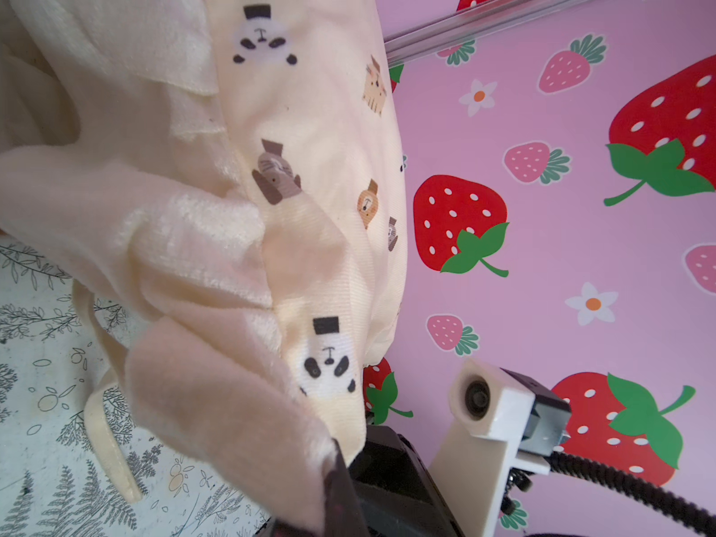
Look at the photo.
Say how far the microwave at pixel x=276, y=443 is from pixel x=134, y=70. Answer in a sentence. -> I'd need a view that shows the microwave, and this one doesn't.
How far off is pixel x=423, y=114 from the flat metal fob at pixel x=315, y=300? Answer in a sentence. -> I don't see any flat metal fob in this image.
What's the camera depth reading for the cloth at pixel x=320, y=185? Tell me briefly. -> About 14.9 centimeters.
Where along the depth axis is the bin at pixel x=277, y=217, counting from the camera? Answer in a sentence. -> I can't spot any bin.
